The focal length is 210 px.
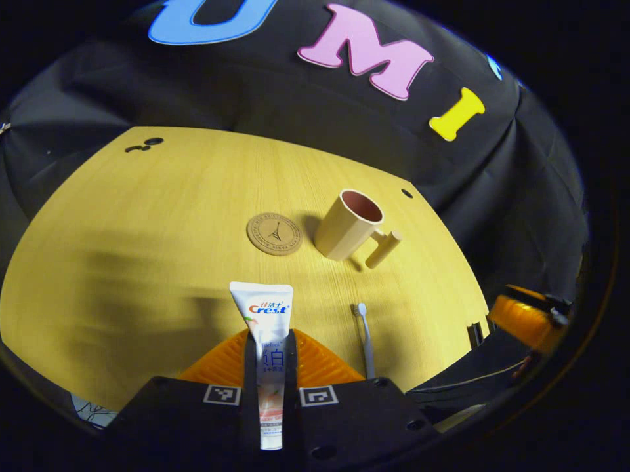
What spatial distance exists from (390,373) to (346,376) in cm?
24.0

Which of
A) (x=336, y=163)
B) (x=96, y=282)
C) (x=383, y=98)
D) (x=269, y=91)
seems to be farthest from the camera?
(x=336, y=163)

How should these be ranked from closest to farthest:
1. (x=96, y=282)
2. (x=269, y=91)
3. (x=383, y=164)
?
(x=96, y=282) < (x=269, y=91) < (x=383, y=164)

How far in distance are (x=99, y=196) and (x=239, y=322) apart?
34.3 cm

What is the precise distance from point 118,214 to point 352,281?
395 mm

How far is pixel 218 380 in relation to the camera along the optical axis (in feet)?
0.217

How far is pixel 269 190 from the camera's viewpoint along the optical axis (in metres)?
0.405

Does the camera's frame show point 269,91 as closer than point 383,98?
Yes

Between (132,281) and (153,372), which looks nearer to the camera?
(153,372)

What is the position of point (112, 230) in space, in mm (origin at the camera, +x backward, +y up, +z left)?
(-196, 13, 285)

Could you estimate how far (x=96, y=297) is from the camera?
0.133 meters

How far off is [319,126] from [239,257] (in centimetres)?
51.7

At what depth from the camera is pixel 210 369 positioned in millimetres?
74

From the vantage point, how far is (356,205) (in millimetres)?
346

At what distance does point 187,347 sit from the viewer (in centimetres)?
16.1

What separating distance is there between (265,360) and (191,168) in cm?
41.7

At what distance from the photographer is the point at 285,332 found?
11.9 cm

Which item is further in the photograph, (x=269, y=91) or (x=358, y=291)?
(x=269, y=91)

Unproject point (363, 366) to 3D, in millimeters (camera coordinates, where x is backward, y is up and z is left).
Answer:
(-232, -199, -78)

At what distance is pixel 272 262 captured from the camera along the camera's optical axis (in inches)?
11.40

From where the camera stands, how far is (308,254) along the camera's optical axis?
13.04 inches

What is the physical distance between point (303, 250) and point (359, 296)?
0.403ft

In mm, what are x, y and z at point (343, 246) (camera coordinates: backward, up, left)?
(-321, -17, -44)
